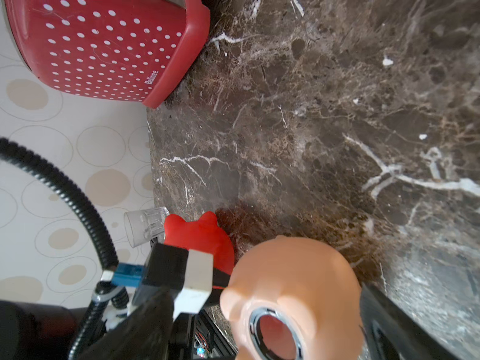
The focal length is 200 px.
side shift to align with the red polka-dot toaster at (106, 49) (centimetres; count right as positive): -21
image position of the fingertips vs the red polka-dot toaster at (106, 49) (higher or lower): lower
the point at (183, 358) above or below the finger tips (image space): below
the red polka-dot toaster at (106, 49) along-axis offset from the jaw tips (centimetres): 24
